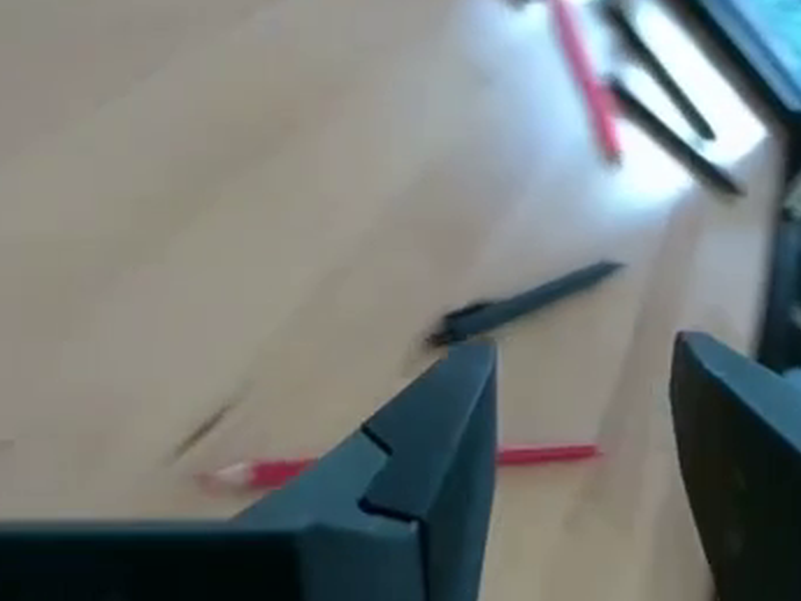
> Scanning the photo from top to bottom, do you reach the black pen @ 528,305 before the red pencil @ 539,455?
Yes
> To make the centring error on the black pen @ 528,305 worse, should the camera be rotated right or left?
Left
> Is the strip of image to the left of the black pen @ 528,305 wider than the strip to its right?
Yes
